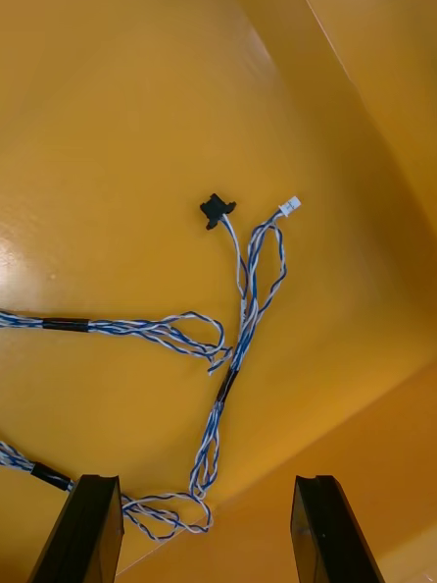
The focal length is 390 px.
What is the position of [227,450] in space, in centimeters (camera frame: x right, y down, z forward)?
(0.5, 8.2, 19.8)

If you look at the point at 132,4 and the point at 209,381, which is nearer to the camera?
the point at 132,4

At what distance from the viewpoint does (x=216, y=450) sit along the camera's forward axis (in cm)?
19.2

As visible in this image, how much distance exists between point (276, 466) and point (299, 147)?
158 millimetres

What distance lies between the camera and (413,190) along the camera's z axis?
6.81 inches

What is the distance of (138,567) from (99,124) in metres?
0.226

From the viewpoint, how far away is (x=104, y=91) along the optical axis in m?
0.150

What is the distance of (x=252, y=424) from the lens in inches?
7.68

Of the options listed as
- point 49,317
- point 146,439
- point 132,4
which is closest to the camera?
point 132,4

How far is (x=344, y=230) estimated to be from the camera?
175mm

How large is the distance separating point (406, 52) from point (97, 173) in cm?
13.4

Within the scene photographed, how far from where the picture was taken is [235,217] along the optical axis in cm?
16.8

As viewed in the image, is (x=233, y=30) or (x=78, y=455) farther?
(x=78, y=455)

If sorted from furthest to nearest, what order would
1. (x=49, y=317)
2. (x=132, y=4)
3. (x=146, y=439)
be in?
(x=146, y=439) > (x=49, y=317) > (x=132, y=4)

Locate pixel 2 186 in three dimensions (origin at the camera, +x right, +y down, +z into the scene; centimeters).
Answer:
(-8.8, -4.2, 15.4)

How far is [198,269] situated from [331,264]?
0.200 ft

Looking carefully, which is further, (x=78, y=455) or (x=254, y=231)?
(x=78, y=455)

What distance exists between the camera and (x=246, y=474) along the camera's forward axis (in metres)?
0.203

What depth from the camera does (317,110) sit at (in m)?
0.161

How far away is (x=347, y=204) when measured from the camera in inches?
6.76

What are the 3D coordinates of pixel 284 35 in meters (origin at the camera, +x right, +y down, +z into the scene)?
(0.026, -0.100, 0.152)

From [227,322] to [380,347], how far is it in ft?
0.257

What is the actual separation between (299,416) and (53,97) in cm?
18.1
